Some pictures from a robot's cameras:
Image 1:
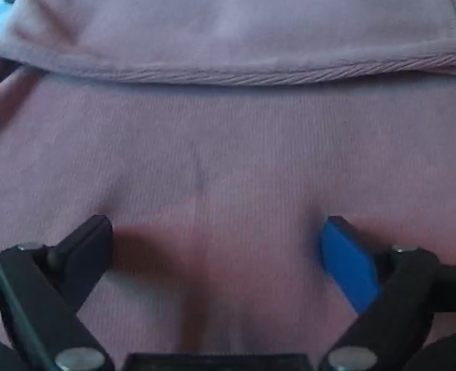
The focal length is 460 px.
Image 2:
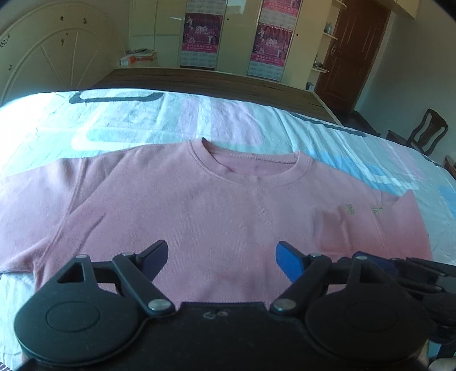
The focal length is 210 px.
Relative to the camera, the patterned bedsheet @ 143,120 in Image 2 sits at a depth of 14.5 inches.
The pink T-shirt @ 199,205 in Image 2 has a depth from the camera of 10.1 inches.
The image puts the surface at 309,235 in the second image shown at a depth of 9.8 inches.
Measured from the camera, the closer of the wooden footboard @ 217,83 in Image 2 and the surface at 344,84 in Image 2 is the wooden footboard @ 217,83 in Image 2.
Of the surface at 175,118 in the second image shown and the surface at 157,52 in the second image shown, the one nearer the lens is the surface at 175,118 in the second image shown.
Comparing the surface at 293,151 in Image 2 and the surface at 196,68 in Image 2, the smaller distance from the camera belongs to the surface at 293,151 in Image 2.
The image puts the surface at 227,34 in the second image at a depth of 70.0 inches.
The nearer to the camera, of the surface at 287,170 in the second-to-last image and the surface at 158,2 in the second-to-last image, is the surface at 287,170 in the second-to-last image.
